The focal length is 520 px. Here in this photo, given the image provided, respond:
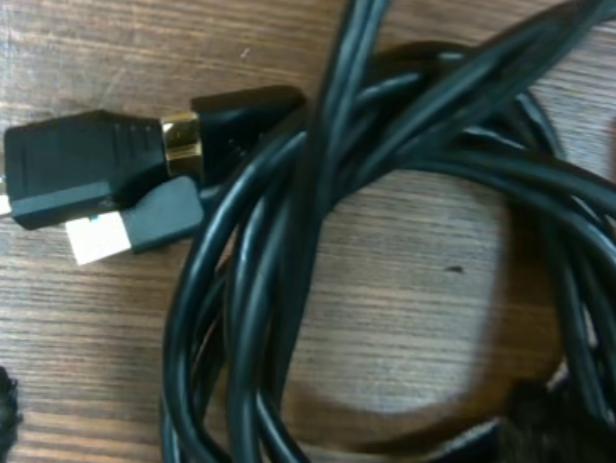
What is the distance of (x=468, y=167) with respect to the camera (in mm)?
111

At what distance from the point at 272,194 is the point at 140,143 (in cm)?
2.9

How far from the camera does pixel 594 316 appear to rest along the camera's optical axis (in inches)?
4.98

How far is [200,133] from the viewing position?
0.337 feet

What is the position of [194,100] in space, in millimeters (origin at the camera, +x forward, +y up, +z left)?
(108, 28, 24)

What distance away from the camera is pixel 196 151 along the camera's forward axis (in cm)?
10.3

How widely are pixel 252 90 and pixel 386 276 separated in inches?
2.23

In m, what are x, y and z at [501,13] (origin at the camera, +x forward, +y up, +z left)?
(0.120, 0.050, -0.044)

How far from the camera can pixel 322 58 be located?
115mm

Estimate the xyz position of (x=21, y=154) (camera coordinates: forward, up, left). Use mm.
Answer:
(94, 15, 55)

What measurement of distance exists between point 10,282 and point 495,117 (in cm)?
11.4

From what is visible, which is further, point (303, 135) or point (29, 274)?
point (29, 274)

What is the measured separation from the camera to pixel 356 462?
147 mm

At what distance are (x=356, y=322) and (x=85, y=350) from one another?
0.07 metres

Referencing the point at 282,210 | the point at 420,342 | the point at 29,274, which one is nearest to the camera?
the point at 282,210

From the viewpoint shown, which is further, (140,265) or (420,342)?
(420,342)

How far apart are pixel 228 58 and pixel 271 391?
0.07 metres

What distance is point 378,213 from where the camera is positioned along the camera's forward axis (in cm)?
12.8

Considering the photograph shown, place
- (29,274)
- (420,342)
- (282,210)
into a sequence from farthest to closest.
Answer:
1. (420,342)
2. (29,274)
3. (282,210)

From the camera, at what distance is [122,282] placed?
0.393ft

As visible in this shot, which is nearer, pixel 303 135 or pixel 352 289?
pixel 303 135

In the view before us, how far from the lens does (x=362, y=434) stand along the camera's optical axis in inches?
5.68
